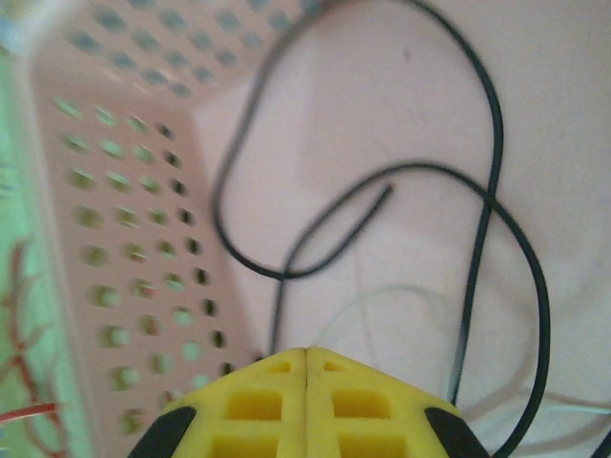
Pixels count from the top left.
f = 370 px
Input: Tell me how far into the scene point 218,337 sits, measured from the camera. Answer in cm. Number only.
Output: 16.7
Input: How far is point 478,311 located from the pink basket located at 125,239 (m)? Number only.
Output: 0.136
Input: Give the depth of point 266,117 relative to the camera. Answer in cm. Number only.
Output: 17.7
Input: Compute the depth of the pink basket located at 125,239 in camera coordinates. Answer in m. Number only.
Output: 0.142
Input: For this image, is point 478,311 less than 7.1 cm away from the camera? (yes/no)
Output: No.
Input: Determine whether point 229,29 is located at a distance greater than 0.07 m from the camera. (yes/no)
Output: Yes.
